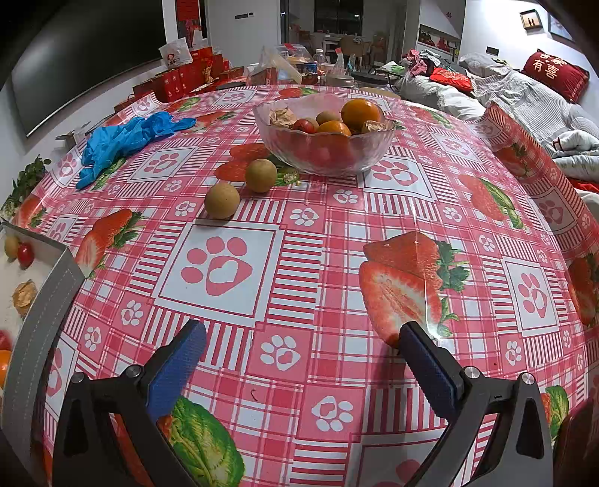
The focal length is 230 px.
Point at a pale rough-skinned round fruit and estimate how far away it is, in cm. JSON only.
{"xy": [221, 202], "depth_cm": 14.5}
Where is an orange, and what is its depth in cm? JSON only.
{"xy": [333, 126], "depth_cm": 17.7}
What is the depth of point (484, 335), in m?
0.11
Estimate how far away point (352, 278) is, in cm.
13.2
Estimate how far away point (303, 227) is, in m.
0.16
